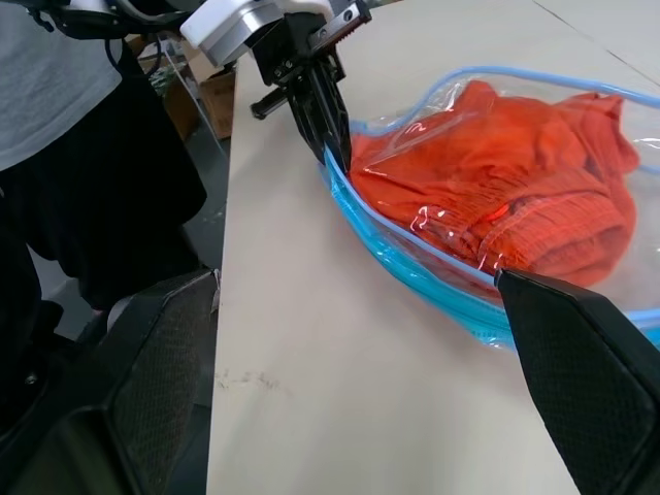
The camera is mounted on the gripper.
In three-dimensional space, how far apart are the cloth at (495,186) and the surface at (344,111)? 11.1 centimeters
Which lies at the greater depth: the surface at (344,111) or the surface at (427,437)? the surface at (344,111)
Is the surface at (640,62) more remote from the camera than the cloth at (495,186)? yes
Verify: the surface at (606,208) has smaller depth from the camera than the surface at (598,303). no
